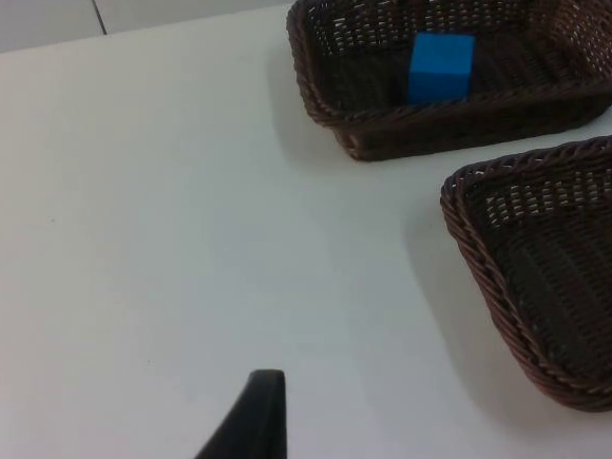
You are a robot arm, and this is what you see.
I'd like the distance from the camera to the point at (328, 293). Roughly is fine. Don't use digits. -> forty-eight centimetres
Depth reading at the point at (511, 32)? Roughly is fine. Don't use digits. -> sixty-five centimetres
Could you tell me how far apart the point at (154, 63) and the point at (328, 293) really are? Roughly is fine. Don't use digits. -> thirty-five centimetres
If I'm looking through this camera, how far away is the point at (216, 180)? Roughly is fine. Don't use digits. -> fifty-seven centimetres
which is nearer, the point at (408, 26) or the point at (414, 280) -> the point at (414, 280)
